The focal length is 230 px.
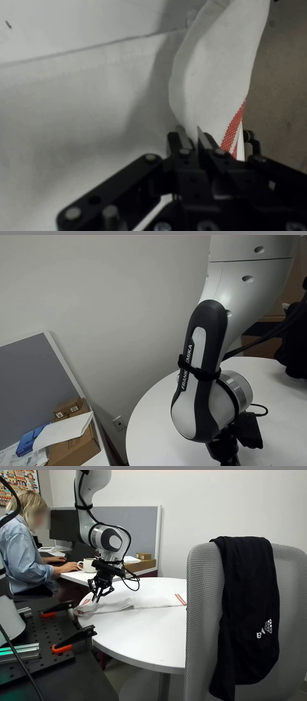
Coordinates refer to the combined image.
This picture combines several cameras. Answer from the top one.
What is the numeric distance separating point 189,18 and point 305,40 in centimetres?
148.0

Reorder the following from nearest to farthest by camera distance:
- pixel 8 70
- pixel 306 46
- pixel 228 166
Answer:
pixel 228 166 → pixel 8 70 → pixel 306 46

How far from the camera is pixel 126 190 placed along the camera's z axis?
98 millimetres

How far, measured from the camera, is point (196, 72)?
17.3 centimetres

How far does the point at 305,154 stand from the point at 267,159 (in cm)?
158.2

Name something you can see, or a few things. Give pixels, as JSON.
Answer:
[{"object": "red band", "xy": [232, 131]}]

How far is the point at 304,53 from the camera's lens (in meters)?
1.37

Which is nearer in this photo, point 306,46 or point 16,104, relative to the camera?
point 16,104

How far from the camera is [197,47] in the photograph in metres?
0.17

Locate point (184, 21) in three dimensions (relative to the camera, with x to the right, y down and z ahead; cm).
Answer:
(2.4, -7.4, 18.7)

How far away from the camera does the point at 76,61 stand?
0.513 ft

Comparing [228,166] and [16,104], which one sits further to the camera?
[16,104]

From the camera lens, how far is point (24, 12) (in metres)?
0.14

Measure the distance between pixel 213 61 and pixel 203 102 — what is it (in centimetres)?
3.1

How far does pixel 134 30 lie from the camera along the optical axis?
6.79 inches

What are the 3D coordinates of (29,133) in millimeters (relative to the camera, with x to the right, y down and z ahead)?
(-80, 12, 148)

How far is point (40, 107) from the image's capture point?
150 millimetres

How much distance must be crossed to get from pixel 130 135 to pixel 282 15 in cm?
142.0
